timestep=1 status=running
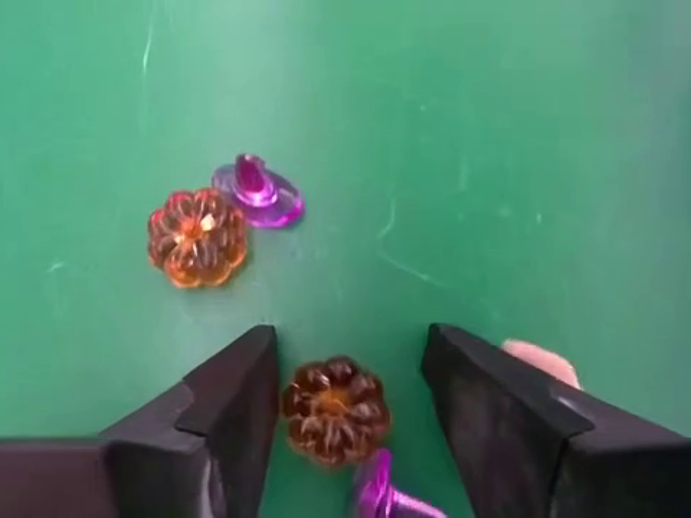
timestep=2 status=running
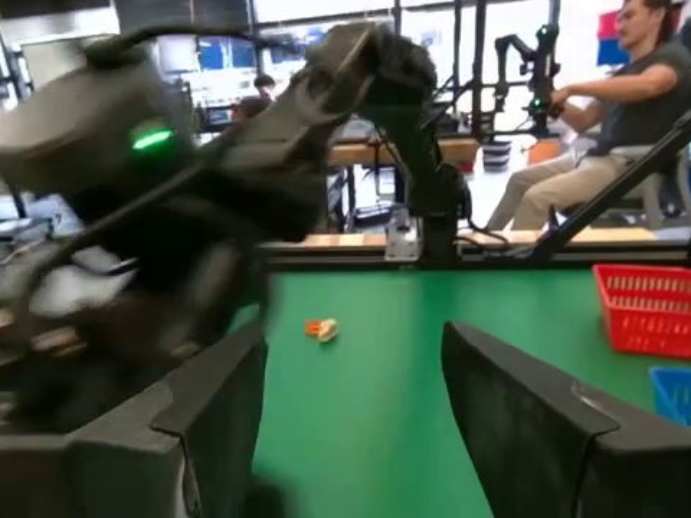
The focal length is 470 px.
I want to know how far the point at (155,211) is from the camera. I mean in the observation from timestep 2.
I'd say 0.199 m.
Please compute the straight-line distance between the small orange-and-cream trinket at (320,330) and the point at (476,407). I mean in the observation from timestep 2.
Straight line: 0.472 m.
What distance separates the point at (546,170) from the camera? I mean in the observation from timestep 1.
Somewhere near 0.110 m.
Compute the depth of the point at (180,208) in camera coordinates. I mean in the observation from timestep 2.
0.206 m, roughly.
